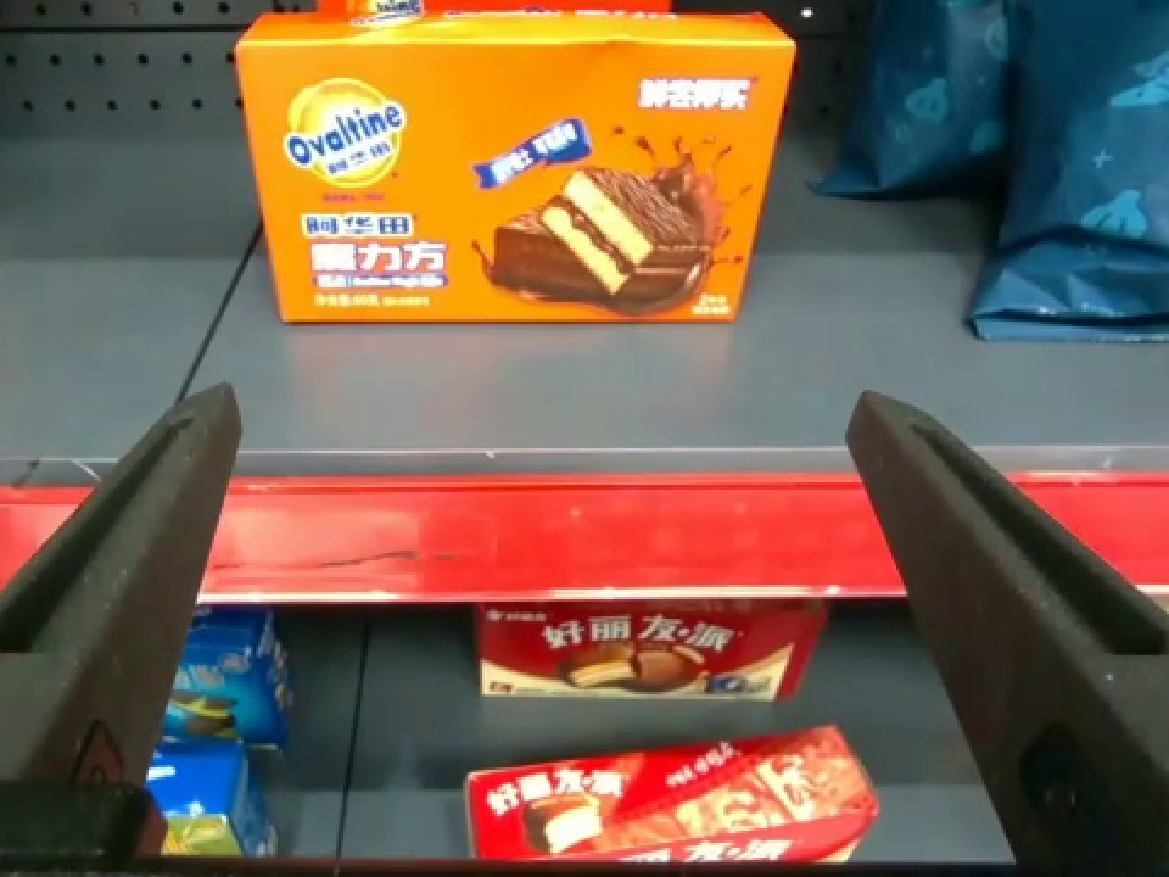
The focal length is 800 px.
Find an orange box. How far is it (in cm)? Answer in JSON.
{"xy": [515, 157], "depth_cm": 27.8}
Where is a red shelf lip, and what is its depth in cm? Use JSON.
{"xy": [515, 537], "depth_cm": 25.2}
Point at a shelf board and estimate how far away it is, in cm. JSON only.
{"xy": [873, 693], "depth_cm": 65.3}
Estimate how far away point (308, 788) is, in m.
0.604
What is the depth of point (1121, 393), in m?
0.279
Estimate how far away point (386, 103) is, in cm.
26.1
